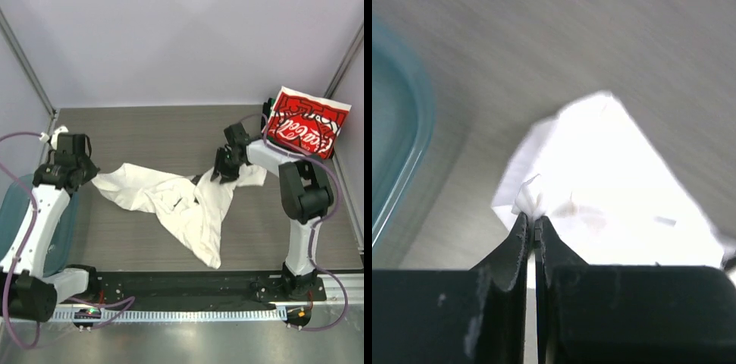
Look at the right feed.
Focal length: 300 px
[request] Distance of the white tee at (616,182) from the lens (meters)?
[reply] 0.351m
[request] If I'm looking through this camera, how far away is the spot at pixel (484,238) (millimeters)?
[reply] 337mm
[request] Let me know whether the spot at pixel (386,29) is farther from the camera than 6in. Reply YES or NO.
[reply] YES
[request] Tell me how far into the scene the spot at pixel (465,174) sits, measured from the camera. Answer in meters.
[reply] 0.325m
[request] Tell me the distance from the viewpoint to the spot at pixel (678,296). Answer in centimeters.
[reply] 3.2cm
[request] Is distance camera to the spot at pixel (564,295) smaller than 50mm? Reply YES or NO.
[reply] YES
